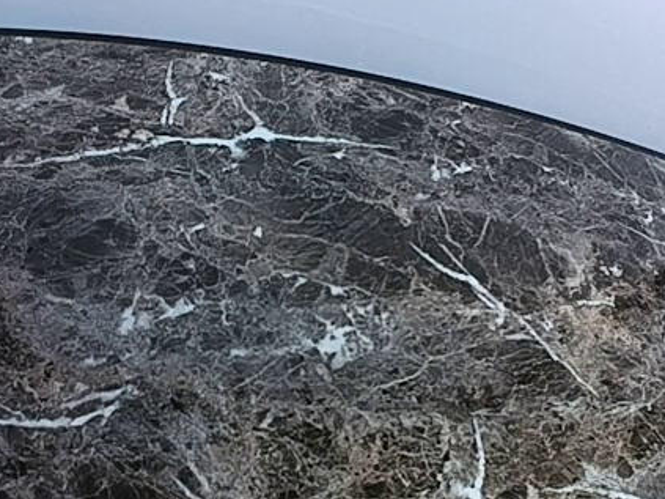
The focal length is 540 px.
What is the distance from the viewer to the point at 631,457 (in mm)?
318

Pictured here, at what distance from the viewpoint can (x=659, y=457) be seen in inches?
12.74

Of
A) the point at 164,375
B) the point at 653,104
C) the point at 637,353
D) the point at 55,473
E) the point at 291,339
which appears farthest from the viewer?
the point at 653,104

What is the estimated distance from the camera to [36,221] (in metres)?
0.293

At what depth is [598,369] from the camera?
352 millimetres

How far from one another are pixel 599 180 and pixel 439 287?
24.7 cm

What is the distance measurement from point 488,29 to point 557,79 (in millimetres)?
104

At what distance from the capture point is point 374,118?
0.423m

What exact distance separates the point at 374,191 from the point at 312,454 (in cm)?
18.9

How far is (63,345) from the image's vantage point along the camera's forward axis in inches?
10.21

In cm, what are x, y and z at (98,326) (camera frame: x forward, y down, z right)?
(27.1, 4.1, -12.7)

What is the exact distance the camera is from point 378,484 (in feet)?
0.876

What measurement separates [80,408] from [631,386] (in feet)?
1.204

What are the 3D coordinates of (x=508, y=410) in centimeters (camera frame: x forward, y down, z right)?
(31.4, 10.0, 10.9)

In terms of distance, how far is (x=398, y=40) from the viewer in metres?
0.449

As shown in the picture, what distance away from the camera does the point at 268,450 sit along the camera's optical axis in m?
0.262

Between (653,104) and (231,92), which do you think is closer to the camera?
(231,92)

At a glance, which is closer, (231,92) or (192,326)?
(192,326)

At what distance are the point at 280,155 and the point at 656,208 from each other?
1.278 ft

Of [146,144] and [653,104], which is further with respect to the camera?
[653,104]

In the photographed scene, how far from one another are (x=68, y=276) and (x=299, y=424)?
0.153 m

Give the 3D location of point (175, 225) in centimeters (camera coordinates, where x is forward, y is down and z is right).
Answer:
(31.8, -1.4, -9.5)

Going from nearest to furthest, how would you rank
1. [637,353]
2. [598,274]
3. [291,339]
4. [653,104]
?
1. [291,339]
2. [637,353]
3. [598,274]
4. [653,104]
